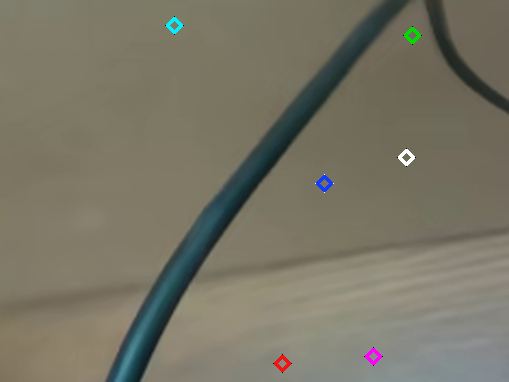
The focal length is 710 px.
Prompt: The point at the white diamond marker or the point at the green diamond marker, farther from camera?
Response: the point at the white diamond marker

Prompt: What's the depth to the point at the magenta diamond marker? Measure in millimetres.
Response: 542 millimeters

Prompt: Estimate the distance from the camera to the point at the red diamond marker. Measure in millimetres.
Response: 555 millimeters

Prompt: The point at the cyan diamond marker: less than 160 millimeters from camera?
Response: nope

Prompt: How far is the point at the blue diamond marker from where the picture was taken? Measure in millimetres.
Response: 518 millimeters

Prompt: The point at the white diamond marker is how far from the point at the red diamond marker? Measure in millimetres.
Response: 183 millimeters

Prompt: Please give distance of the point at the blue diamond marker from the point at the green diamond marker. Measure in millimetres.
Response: 137 millimeters

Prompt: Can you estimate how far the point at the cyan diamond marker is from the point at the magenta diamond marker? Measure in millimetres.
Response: 291 millimeters

